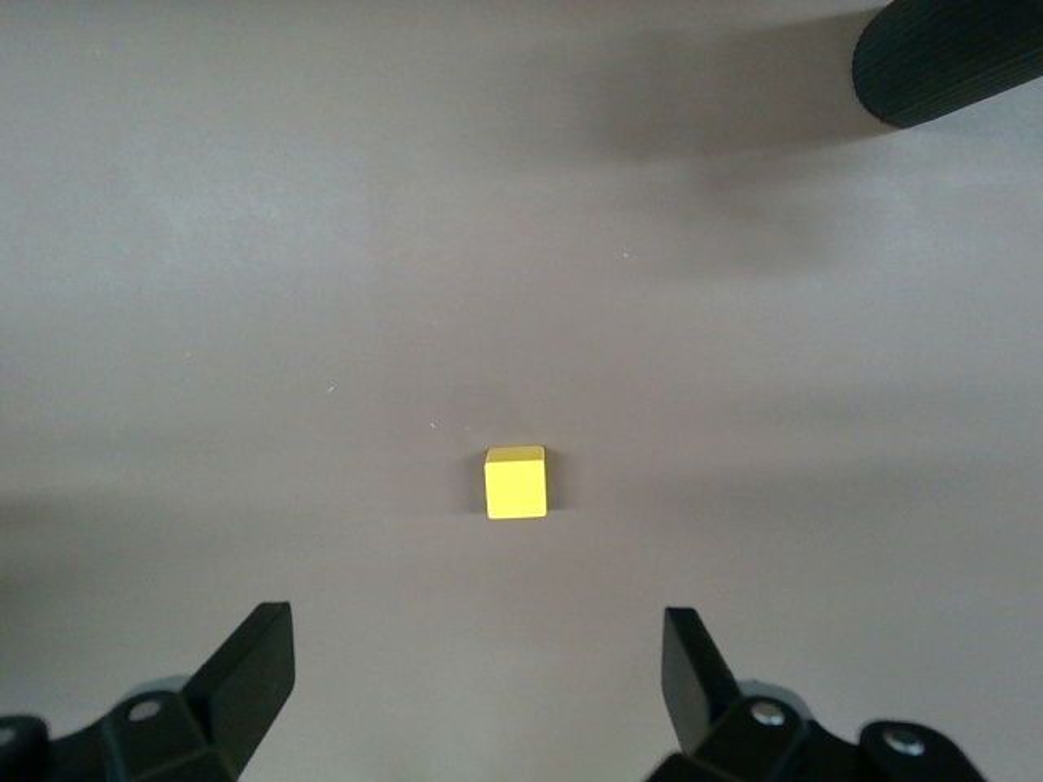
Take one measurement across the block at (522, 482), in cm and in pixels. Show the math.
True size ≈ 5.0 cm
Edge pixels: (484, 482), (546, 482)
Size in the image = 546 - 484 = 62 px
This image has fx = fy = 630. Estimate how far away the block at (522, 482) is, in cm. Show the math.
Depth = focal length · true size / size in the image = 630 · 5.0 / 62 = 50.8 cm
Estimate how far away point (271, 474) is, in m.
0.577
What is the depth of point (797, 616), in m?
0.587
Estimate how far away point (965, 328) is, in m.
0.533
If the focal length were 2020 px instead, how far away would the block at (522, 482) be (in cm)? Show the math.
Depth = focal length · true size / size in the image = 2020 · 5.0 / 62 = 162.9 cm
